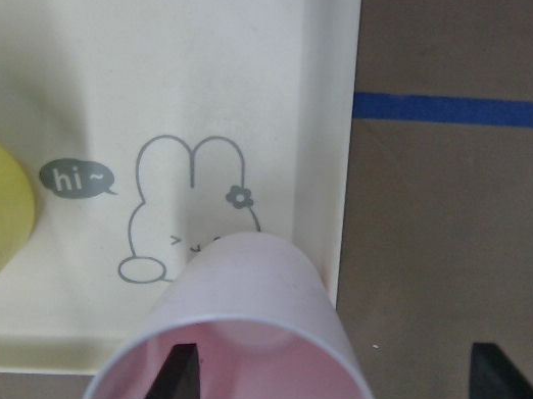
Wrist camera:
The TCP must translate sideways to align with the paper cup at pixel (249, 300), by 2.6 centimetres left.
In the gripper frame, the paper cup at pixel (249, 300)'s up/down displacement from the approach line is 3.1 centimetres up.
